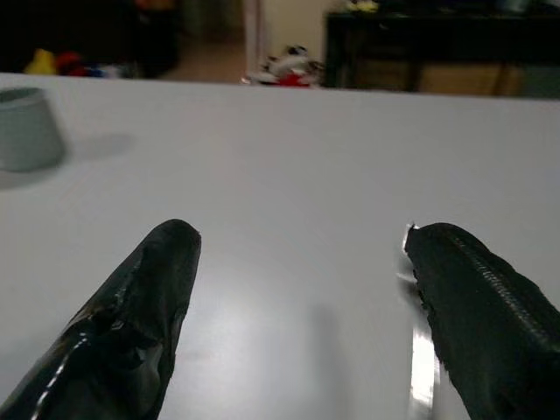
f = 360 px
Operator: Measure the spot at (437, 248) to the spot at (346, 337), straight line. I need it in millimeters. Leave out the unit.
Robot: 154
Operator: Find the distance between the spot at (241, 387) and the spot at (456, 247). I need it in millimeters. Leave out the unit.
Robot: 160
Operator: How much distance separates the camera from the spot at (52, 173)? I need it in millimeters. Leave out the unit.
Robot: 403
